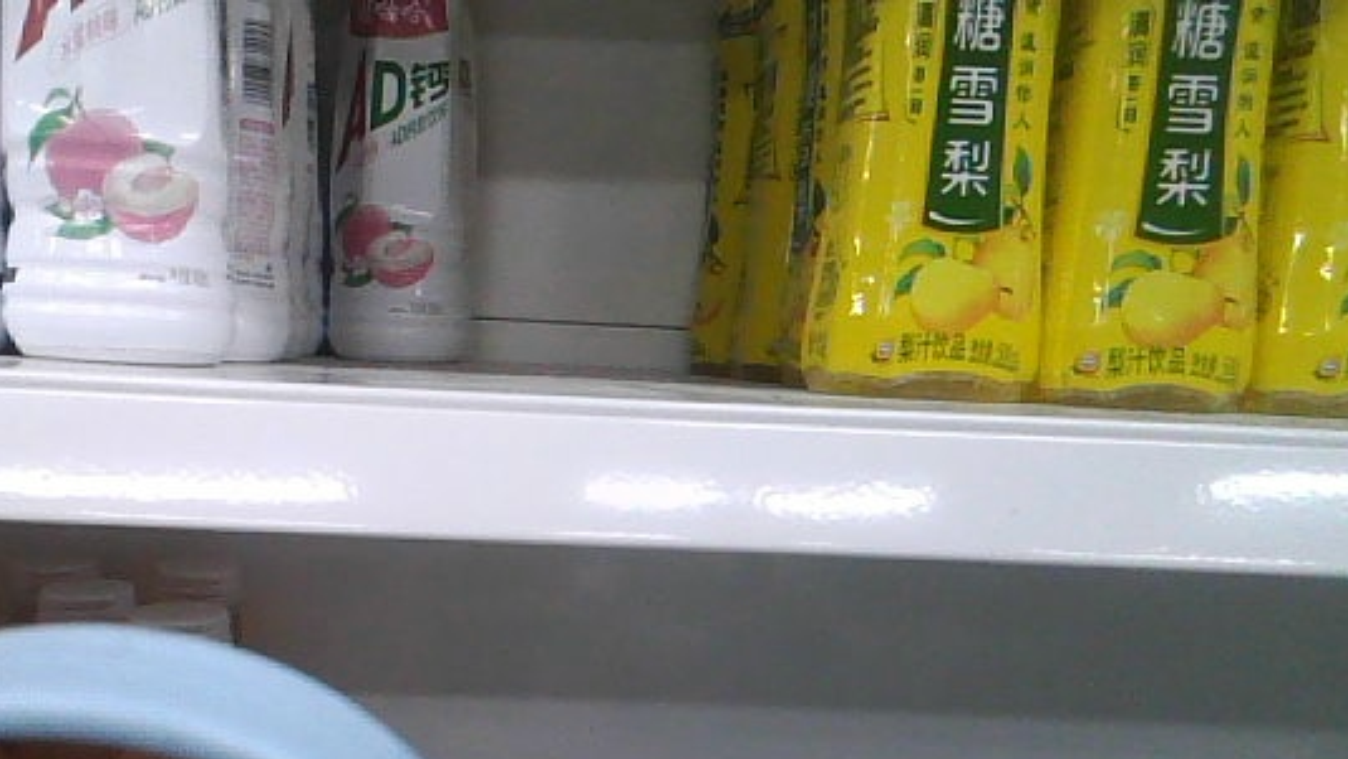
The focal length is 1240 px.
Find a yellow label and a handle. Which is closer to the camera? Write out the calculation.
Yellow label: at (1162, 124), depth ≈ 35.1 cm
Handle: at (182, 694), depth ≈ 9.7 cm
Compare the depths: 9.7 < 35.1
Answer: handle
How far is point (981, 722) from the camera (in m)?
0.659
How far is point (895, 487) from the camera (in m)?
0.284
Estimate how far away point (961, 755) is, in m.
0.663
